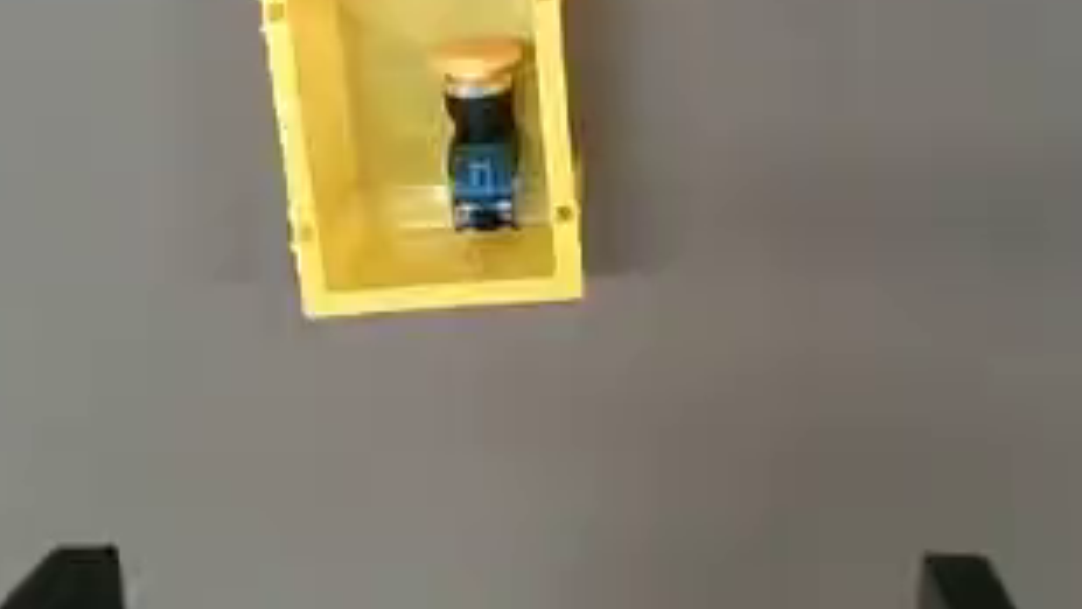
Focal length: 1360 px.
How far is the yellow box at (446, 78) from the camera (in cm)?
53.3
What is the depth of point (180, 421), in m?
0.64
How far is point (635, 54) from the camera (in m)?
0.60
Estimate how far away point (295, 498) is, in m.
0.65
